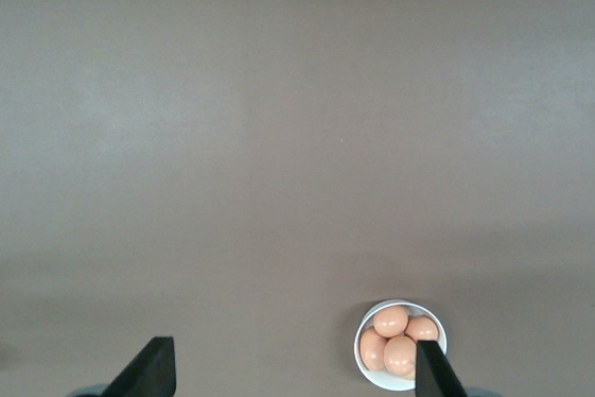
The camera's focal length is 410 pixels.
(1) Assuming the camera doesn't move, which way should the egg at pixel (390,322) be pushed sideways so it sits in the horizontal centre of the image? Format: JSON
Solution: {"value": "left"}
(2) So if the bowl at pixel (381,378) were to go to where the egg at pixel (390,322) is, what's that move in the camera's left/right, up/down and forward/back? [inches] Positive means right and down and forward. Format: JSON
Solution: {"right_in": 0.4, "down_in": -3.0, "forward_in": -0.5}
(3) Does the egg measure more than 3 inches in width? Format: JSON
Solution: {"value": false}
